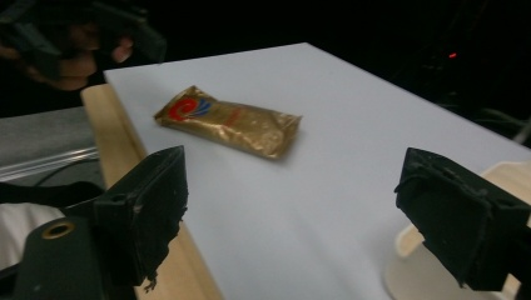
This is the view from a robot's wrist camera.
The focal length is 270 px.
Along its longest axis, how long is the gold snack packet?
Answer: 7.5 inches
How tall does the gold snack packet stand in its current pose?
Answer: 1.1 inches
